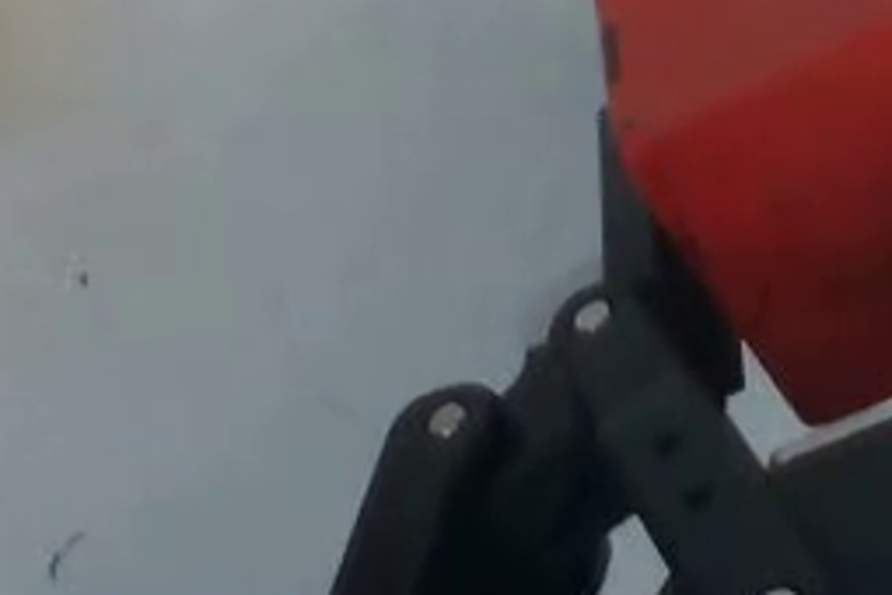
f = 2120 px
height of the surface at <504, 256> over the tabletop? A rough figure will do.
About 0 millimetres.

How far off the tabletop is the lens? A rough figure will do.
About 353 millimetres.

